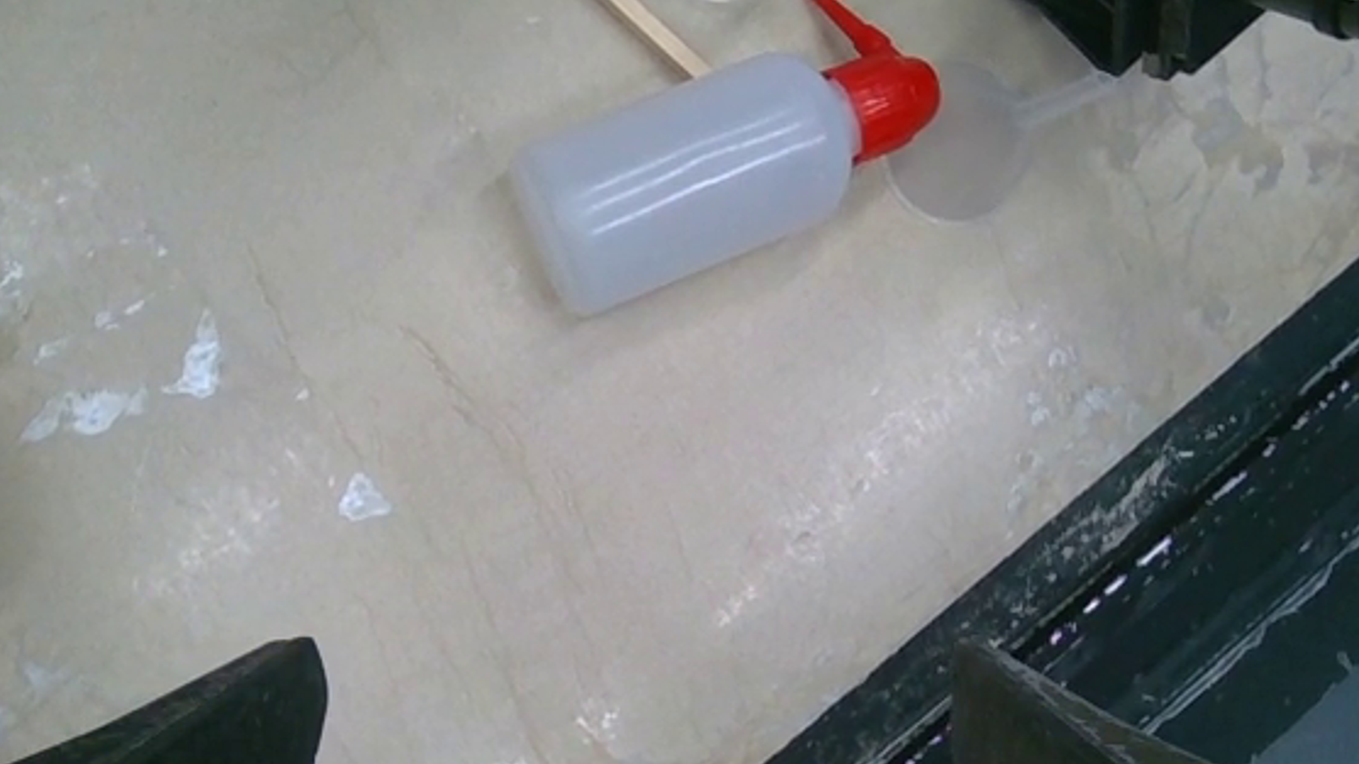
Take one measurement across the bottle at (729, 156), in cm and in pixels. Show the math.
Actual size ≈ 5.9 cm
Endpoints: (684, 84), (780, 237)
Size in pixels = sqrt((780 - 684)^2 + (237 - 84)^2) = 181 px
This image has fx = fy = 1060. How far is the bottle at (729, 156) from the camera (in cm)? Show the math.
Distance from the camera = focal length * actual size / size in pixels = 1060 * 5.9 / 181 = 34.6 cm
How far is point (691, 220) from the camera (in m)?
0.340
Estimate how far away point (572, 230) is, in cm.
32.6
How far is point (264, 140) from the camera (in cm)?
35.4
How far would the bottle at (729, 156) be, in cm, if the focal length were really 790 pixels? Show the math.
Distance from the camera = focal length * actual size / size in pixels = 790 * 5.9 / 181 = 25.8 cm
